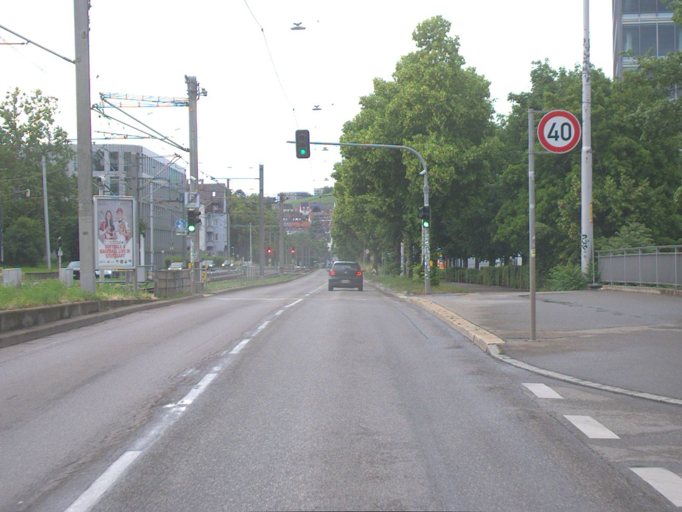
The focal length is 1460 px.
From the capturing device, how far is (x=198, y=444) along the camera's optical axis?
34.9ft

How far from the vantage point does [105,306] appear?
1174 inches

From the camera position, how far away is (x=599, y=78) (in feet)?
169

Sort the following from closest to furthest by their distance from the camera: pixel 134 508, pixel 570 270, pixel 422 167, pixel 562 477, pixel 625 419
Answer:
pixel 134 508 → pixel 562 477 → pixel 625 419 → pixel 570 270 → pixel 422 167

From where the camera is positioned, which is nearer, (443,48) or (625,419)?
(625,419)

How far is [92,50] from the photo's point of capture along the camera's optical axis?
107 feet

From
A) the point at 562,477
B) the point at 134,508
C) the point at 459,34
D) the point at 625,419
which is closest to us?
the point at 134,508

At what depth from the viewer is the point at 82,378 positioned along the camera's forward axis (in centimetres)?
1591

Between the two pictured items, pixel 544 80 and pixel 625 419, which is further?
pixel 544 80

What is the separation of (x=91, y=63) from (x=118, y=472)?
79.4 ft

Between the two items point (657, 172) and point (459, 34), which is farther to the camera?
point (459, 34)

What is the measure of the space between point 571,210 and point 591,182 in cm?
189

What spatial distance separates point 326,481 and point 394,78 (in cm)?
6412

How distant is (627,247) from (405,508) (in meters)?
43.4

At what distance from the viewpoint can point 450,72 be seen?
5991 cm

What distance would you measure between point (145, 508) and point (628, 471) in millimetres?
3495

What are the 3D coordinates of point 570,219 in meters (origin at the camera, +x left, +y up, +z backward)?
(-8.54, 1.35, -54.36)

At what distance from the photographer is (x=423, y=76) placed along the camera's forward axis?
202 ft

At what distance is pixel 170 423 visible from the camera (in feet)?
39.2

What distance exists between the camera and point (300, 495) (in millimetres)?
8765

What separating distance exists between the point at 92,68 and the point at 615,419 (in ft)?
72.8

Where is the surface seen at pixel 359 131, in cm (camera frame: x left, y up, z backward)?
(-78, 532, -6282)

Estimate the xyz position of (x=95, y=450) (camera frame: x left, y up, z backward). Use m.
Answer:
(1.75, -1.37, -10.42)
